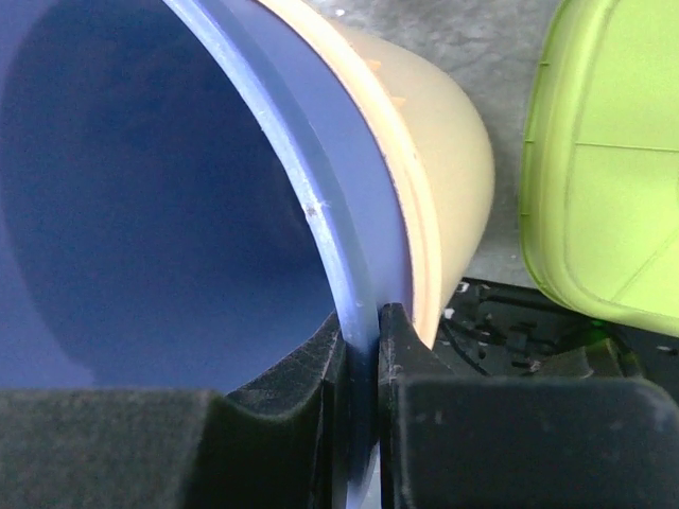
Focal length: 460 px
<question>The surface at (226, 113) is less than 0.1 m from camera, true?
[1] Yes [2] No</question>
<answer>2</answer>
<question>When you look at this picture and think about how far things are from the camera, which would you say is nearer, the surface at (488, 264) or the surface at (172, 259)?
[1] the surface at (488, 264) [2] the surface at (172, 259)</question>
<answer>2</answer>
<question>Tell me how far it is between the surface at (373, 294) and the surface at (238, 315).
[1] 0.36 m [2] 0.11 m [3] 0.20 m</question>
<answer>3</answer>
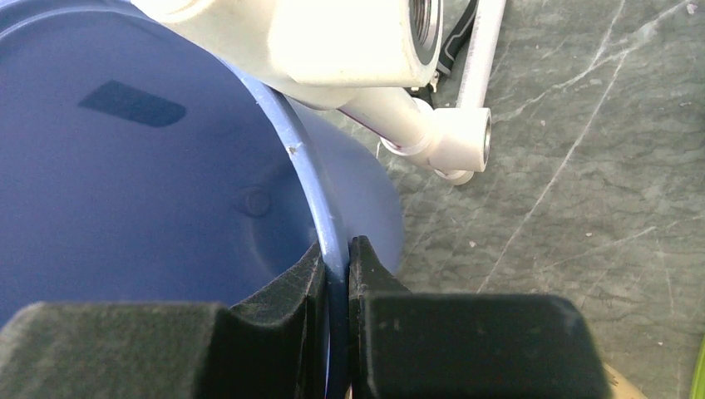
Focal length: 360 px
<question>The surface at (480, 105) is less than 0.6 m from camera, true?
[1] No [2] Yes</question>
<answer>2</answer>
<question>When you look at this picture and think about how far things are from the camera, which would you say is nearer, the surface at (460, 84) or the surface at (635, 288)?
[1] the surface at (460, 84) [2] the surface at (635, 288)</question>
<answer>2</answer>
<question>Tell me how far it is between the surface at (536, 194) and the surface at (498, 63).
[1] 0.24 m [2] 0.73 m [3] 0.42 m [4] 0.14 m</question>
<answer>4</answer>
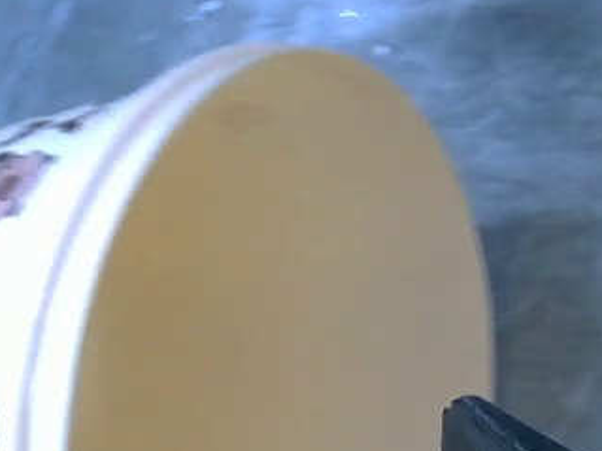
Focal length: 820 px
<question>The surface at (512, 425) is less than 0.2 m from camera, true?
[1] Yes [2] No</question>
<answer>1</answer>
<question>When you look at this picture and think about how far things are from the camera, which would you say is nearer, the surface at (601, 265) or the surface at (150, 50)?
[1] the surface at (150, 50) [2] the surface at (601, 265)</question>
<answer>2</answer>
<question>Tell me how far it is between the surface at (150, 50) and the surface at (512, 425).
[1] 0.66 m [2] 0.40 m</question>
<answer>2</answer>
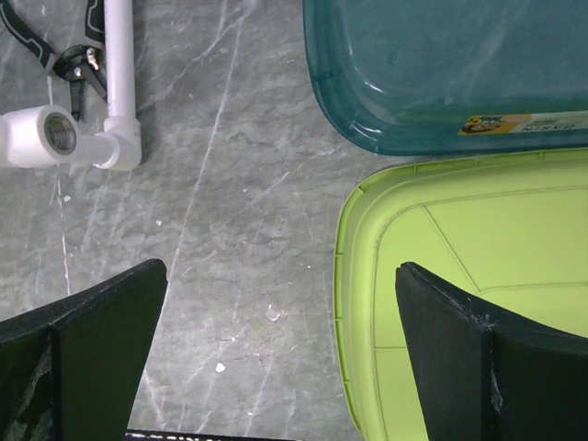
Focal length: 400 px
<question>The surface at (370, 377) is less than 0.7 m from camera, true?
[1] Yes [2] No</question>
<answer>1</answer>
<question>When you look at this picture and think about how far things are from the camera, which would you say is nearer, the surface at (117, 120) or the surface at (505, 20)?
[1] the surface at (505, 20) [2] the surface at (117, 120)</question>
<answer>1</answer>
<question>Tell me how far it is between the surface at (341, 41) and the surface at (505, 20).
[1] 0.13 m [2] 0.07 m</question>
<answer>1</answer>
